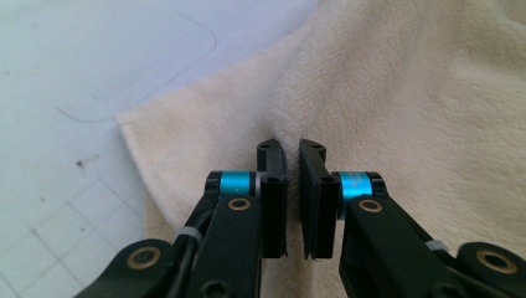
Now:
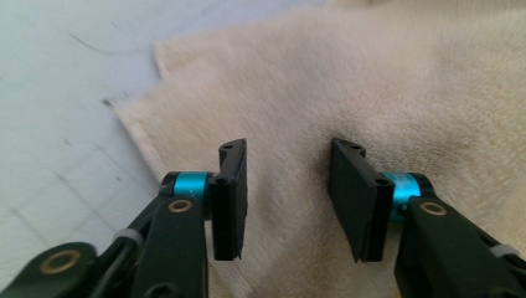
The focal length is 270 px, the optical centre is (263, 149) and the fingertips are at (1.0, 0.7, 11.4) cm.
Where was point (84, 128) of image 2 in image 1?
[58, 186]
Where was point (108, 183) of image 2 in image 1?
[73, 233]
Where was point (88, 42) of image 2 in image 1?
[70, 113]
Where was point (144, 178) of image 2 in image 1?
[105, 227]
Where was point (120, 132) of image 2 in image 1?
[89, 188]
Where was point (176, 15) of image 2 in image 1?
[146, 85]
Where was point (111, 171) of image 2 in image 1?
[76, 223]
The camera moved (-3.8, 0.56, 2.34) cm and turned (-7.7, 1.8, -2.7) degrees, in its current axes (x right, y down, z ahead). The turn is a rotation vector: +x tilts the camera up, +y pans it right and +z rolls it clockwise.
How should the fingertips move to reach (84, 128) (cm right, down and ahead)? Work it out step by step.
Same point in image 1: (58, 186)
Lens distortion: small
With the camera's turn undone = (58, 186) rotated by (7.7, -1.8, 2.7) degrees = (45, 140)
Parallax in x = 45 - 84 = -39 px
Pixels from centre = 45 - 263 = -218 px
Depth = (focal length × move right - pixels from centre × move ahead) / parallax = (270 × (-3.8) - (-218) × 2.34) / (-39) = (-1026 - (-510.12)) / (-39) = -515.88 / (-39) = 13.2 cm
Right of the camera = (x - centre x) × depth / focal length = (84 - 263) × 13.2 / 270 = -8.8 cm
Down from the camera = (y - centre y) × depth / focal length = (128 - 149) × 13.2 / 270 = -1.0 cm
From the fingertips = (right, down, depth) - fingertips = (-8.8, -1.0, 13.2) - (1.0, 0.7, 11.4) = (-9.8, -1.7, 1.8) cm
Between the fingers? no
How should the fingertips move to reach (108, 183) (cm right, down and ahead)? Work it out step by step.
Same point in image 1: (73, 233)
Lens distortion: small
With the camera's turn undone = (73, 233) rotated by (7.7, -1.8, 2.7) degrees = (63, 187)
Parallax in x = 63 - 108 = -45 px
Pixels from centre = 63 - 263 = -200 px
Depth = (focal length × move right - pixels from centre × move ahead) / parallax = (270 × (-3.8) - (-200) × 2.34) / (-45) = (-1026 - (-468)) / (-45) = -558 / (-45) = 12.4 cm
Right of the camera = (x - centre x) × depth / focal length = (108 - 263) × 12.4 / 270 = -7.1 cm
Down from the camera = (y - centre y) × depth / focal length = (183 - 149) × 12.4 / 270 = 1.6 cm
From the fingertips = (right, down, depth) - fingertips = (-7.1, 1.6, 12.4) - (1.0, 0.7, 11.4) = (-8.1, 0.9, 1.0) cm
Between the fingers? no
